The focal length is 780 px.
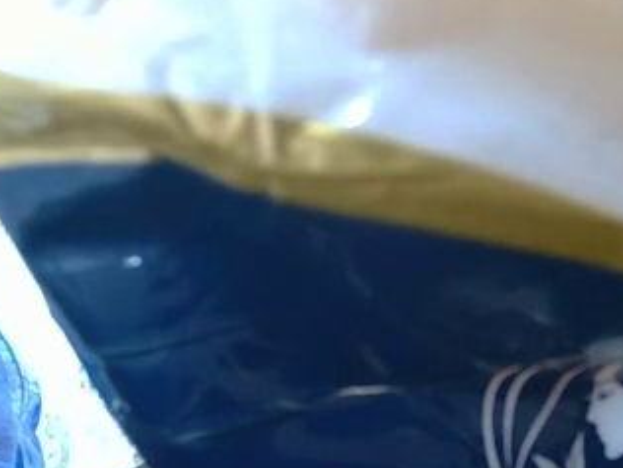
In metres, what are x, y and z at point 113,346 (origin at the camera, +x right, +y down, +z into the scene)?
(-0.012, 0.007, 0.049)

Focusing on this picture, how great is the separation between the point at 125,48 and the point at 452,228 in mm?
20

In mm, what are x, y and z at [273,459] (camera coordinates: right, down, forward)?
(-3, 15, 52)

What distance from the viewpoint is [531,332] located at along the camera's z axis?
4.6cm

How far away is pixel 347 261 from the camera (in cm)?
4.5

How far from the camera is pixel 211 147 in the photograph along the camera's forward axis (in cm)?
4.3

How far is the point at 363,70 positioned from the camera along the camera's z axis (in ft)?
0.139

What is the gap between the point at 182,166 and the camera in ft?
0.143

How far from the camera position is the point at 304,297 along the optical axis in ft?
0.153

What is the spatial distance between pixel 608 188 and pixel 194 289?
25mm

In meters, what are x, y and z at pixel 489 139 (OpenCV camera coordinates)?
(0.010, -0.005, 0.042)

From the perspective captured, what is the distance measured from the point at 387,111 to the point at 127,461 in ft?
0.769

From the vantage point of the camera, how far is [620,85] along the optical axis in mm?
42

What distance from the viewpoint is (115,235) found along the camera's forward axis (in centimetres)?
4.6

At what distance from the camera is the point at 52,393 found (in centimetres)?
26.0

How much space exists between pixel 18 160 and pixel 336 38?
1.9cm

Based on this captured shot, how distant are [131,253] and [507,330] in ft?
0.076
